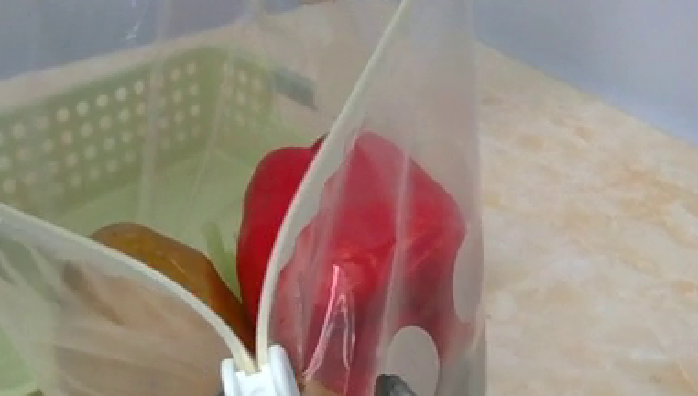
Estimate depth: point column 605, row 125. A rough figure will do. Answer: 69 centimeters
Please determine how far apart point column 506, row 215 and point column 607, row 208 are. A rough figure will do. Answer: 8 centimeters
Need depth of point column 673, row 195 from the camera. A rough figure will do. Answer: 61 centimeters
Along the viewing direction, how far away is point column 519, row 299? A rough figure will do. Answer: 49 centimeters
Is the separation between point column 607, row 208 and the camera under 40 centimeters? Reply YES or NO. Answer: NO
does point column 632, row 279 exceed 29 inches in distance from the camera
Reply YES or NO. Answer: NO
